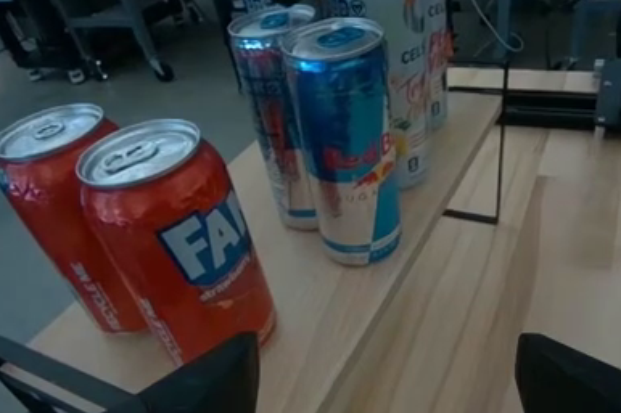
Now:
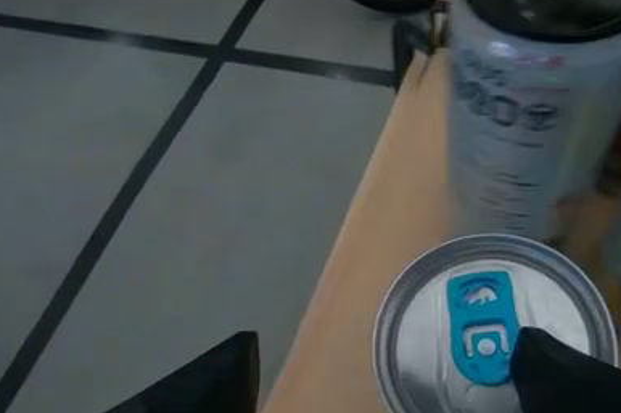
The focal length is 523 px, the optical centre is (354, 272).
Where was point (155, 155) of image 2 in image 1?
hidden
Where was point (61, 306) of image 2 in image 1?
hidden
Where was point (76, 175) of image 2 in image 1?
hidden
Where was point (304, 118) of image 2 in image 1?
hidden
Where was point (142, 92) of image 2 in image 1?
hidden
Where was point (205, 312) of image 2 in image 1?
hidden
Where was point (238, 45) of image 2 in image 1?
hidden
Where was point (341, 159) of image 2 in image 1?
hidden
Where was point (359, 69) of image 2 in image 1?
hidden
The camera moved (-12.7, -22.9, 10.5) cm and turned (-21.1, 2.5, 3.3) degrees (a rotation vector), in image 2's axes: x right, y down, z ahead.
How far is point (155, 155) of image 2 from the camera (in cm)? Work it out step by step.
Match in image 1: hidden, so can't triangulate
Depth ≈ 164.2 cm
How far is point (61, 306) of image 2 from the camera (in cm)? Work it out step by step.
Match in image 1: hidden, so can't triangulate
Depth ≈ 145.3 cm
